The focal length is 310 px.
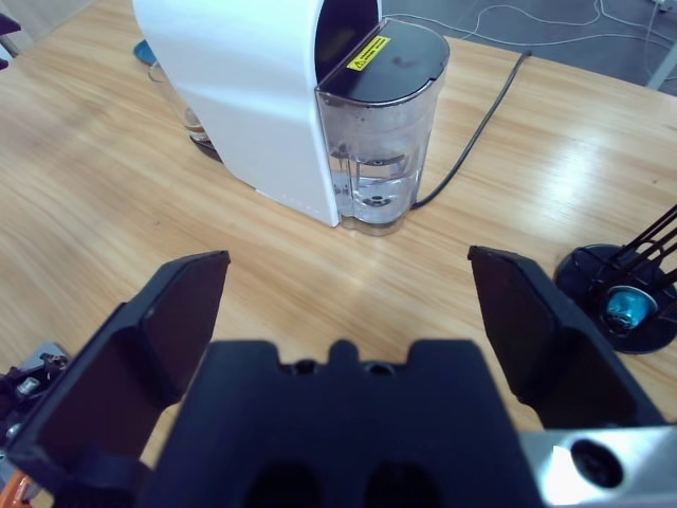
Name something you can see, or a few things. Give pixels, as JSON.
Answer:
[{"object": "clear tank", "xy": [376, 159]}]

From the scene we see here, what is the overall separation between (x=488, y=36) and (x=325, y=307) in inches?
85.29

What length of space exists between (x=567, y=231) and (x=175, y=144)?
528 mm

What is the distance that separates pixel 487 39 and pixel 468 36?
10.8cm

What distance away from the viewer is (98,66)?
59.4cm

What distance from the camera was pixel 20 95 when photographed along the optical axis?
22.93 inches

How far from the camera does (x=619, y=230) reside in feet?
1.091

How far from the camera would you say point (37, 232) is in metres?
0.410

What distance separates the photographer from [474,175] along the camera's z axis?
1.262ft

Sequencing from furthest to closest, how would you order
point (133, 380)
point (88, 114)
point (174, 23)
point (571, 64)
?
1. point (571, 64)
2. point (88, 114)
3. point (174, 23)
4. point (133, 380)

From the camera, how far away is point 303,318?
32.0cm

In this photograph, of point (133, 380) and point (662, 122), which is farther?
point (662, 122)

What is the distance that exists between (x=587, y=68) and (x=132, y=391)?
88.81 inches

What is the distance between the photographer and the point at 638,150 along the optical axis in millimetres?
378

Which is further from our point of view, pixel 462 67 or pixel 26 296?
pixel 462 67

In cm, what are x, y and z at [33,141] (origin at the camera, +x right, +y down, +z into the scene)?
(-52.4, -21.3, 50.7)

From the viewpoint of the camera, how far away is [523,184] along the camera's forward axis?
37.1cm

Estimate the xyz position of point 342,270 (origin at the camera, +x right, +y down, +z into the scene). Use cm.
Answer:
(-0.5, 0.2, 34.1)
